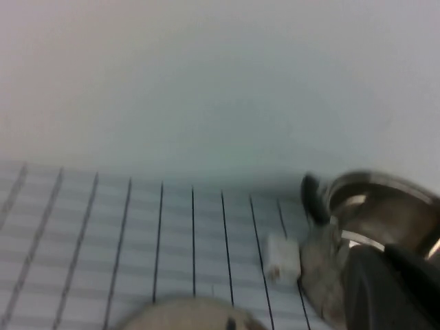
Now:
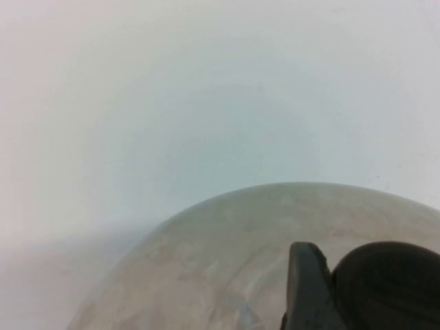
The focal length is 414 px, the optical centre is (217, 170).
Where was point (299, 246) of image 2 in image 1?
on the gripper
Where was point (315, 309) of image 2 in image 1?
on the gripper
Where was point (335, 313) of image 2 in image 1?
on the gripper
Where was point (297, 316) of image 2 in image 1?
on the gripper
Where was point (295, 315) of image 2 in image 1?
on the gripper
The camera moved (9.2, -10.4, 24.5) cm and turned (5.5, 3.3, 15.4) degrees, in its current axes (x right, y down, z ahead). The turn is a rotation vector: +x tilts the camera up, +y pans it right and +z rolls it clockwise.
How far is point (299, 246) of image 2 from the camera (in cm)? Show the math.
Match in image 1: it moves with the camera, so can't triangulate
Depth by eye ≈ 11.0 cm
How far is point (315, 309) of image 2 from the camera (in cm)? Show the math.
Match in image 1: it moves with the camera, so can't triangulate
Depth by eye ≈ 7.9 cm
